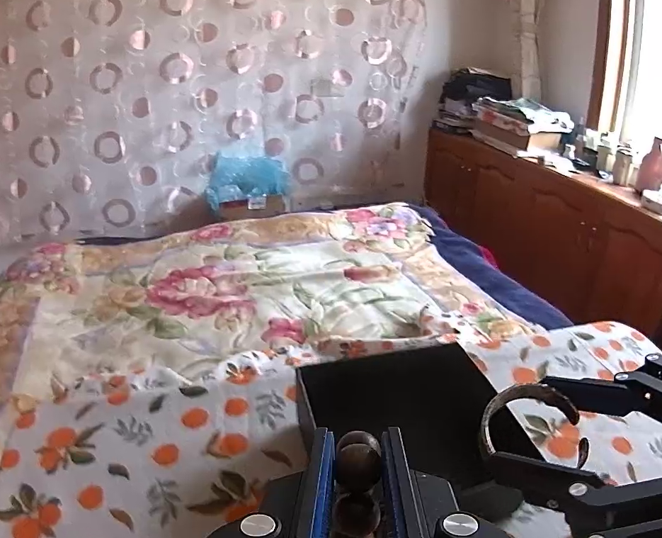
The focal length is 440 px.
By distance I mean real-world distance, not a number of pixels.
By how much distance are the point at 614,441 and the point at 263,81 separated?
2.004 m

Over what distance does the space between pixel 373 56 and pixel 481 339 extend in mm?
1625

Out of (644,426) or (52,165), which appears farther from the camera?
(52,165)

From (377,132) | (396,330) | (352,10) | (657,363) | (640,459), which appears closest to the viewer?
(657,363)

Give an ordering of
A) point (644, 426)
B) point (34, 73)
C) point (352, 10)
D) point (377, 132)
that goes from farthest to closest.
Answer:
point (377, 132) > point (352, 10) > point (34, 73) > point (644, 426)

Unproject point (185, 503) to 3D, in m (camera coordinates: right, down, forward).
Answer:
(-0.101, 0.152, 0.249)

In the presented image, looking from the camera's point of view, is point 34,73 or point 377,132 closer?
point 34,73

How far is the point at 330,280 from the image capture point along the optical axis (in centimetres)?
114.1

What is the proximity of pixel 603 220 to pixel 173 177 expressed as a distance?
1.818 m

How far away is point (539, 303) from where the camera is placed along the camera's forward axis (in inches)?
41.84

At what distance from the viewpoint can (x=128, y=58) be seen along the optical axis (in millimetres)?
1626

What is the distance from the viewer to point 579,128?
5.652 ft

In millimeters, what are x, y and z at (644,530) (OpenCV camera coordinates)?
(108, 86, 100)

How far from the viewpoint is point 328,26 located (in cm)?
186.4

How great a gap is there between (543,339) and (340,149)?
185.8 centimetres

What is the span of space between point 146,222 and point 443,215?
1518 mm

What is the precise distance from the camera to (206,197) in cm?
202.7

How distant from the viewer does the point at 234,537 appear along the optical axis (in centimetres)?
6.5

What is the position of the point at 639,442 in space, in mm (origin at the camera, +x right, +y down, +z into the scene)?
(273, 144, 291)

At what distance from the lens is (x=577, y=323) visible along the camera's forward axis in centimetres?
147.5

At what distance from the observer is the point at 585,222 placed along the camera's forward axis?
140.0 centimetres

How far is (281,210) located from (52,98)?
121.4 centimetres

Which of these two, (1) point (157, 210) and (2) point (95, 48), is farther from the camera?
(1) point (157, 210)
